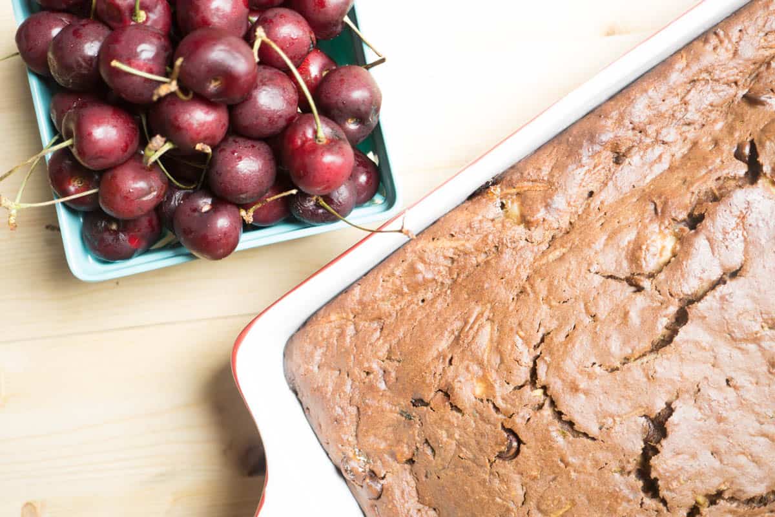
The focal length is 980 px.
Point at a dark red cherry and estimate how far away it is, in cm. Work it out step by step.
Location: (217, 65)
Edge pixels: (181, 41), (251, 89)
Apparent size = √((251 − 181)² + (89 − 41)²) = 85 px
True size ≈ 2.6 cm
Distance = focal length × true size / apparent size = 980 × 2.6 / 85 = 30.0 cm
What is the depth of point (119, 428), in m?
0.396
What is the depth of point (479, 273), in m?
0.338
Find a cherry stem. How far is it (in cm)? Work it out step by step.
Location: (296, 73)
Edge pixels: (257, 27), (324, 140)
Apparent size = √((324 − 257)² + (140 − 27)²) = 131 px
True size ≈ 4.0 cm
Distance = focal length × true size / apparent size = 980 × 4.0 / 131 = 29.9 cm
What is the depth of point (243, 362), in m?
0.346
